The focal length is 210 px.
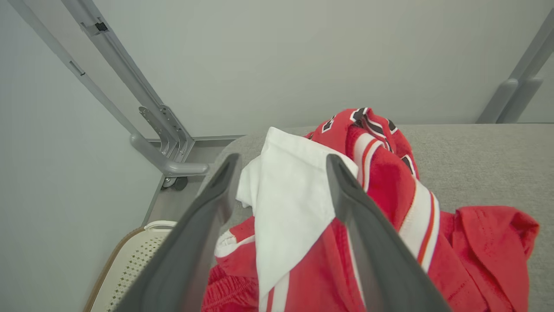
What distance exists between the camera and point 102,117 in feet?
1.55

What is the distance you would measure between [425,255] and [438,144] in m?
0.17

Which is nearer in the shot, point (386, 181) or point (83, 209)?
point (386, 181)

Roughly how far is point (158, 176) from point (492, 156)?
28.45 inches

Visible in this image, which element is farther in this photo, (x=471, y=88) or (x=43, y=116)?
(x=471, y=88)

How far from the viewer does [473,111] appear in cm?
52.5

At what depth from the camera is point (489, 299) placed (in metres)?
0.13

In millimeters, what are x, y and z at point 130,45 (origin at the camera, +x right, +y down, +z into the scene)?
(-339, -242, 479)

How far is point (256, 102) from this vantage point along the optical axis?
22.54 inches

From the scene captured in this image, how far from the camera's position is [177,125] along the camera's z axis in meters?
0.69

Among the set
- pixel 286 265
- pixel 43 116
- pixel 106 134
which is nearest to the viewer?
pixel 286 265

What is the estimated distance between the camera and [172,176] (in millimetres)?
645

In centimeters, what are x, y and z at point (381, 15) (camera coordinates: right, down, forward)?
(18.9, -24.1, 37.3)

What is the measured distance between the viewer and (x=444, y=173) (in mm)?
222

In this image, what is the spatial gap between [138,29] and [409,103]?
0.65 metres

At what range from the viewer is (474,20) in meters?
0.36

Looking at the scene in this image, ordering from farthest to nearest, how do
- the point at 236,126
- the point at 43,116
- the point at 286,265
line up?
the point at 236,126 → the point at 43,116 → the point at 286,265

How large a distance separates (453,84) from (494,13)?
15.6 centimetres

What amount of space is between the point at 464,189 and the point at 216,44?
0.48m

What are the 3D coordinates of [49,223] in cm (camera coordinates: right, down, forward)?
(-40.2, 13.1, 35.0)

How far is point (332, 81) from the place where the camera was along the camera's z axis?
1.614ft

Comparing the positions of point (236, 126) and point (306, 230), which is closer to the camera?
point (306, 230)

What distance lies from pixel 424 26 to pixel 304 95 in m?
0.27
